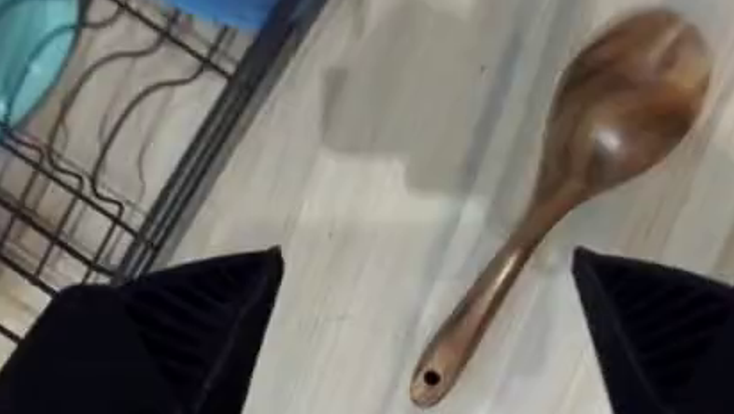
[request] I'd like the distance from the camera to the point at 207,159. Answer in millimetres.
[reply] 377 millimetres
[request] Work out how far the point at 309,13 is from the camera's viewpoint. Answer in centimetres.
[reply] 34.9 centimetres
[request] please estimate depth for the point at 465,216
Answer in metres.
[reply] 0.362 metres
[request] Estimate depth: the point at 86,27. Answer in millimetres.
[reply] 376 millimetres
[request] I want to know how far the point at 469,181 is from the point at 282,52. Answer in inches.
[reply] 4.9 inches
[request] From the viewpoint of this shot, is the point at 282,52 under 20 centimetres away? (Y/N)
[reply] N
